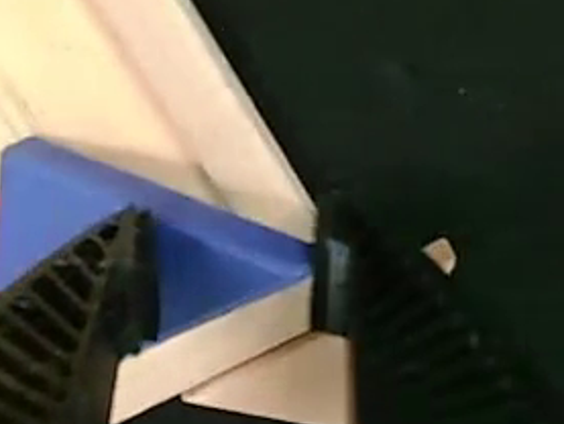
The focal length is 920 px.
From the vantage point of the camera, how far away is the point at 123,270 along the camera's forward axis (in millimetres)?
114

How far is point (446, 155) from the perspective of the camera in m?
0.14

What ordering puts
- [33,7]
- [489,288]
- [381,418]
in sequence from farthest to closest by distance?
[489,288], [33,7], [381,418]

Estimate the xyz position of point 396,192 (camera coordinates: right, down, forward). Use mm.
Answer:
(17, -3, 143)

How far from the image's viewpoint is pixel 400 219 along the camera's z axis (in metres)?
0.14

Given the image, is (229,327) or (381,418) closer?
(381,418)

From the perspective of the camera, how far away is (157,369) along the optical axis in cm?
14.9

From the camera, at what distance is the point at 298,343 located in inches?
5.87

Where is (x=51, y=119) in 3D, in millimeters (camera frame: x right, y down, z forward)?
(-34, -13, 133)

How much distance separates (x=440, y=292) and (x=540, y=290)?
50 millimetres

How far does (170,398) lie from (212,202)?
0.120 ft

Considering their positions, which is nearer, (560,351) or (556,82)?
(556,82)

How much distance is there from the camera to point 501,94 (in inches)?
5.36

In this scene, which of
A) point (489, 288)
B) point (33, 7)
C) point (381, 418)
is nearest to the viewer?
point (381, 418)

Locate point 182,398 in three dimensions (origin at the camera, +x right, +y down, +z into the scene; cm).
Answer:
(-1.7, 3.1, 15.6)

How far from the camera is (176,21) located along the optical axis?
124 mm

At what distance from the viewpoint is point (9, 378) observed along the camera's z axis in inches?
3.79

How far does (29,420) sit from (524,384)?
0.05 metres

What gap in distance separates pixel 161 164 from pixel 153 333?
2.6 cm

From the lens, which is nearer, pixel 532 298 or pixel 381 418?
pixel 381 418

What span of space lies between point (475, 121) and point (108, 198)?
0.06 meters

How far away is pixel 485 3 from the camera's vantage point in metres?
0.13

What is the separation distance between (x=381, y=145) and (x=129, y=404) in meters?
0.06
